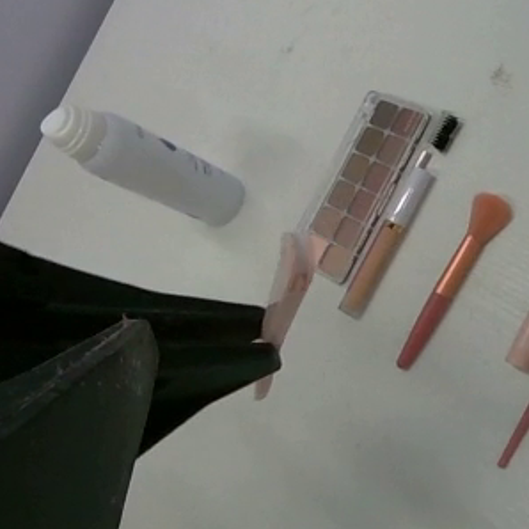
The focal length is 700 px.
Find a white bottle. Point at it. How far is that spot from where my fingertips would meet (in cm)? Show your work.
Where the fingertips would meet: pixel (345, 333), depth ~ 14.9 cm
White bottle: pixel (148, 167), depth ~ 47.5 cm
Forward = object depth - fingertip depth = 47.5 - 14.9 = 32.6 cm
Right of the fingertips ~ -13.4 cm
Down from the fingertips ~ -6.7 cm
Straight-line distance = sqrt(forward**2 + right**2 + down**2) = sqrt(32.6**2 + (-13.4)**2 + (-6.7)**2) = 35.9 cm
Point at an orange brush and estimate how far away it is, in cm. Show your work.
Location: (450, 281)
Edge pixels: (427, 345), (498, 196)
Size in the image = sqrt((498 - 427)**2 + (345 - 196)**2) = 165 px
True size ~ 9.8 cm
Distance from the camera = focal length * true size / size in the image = 700 * 9.8 / 165 = 41.6 cm
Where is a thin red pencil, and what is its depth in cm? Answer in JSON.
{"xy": [524, 426], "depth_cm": 37.4}
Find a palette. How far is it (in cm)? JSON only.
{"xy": [364, 183], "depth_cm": 47.9}
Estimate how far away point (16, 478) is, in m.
0.09
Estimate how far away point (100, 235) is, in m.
0.64
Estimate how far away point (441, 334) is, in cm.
41.8
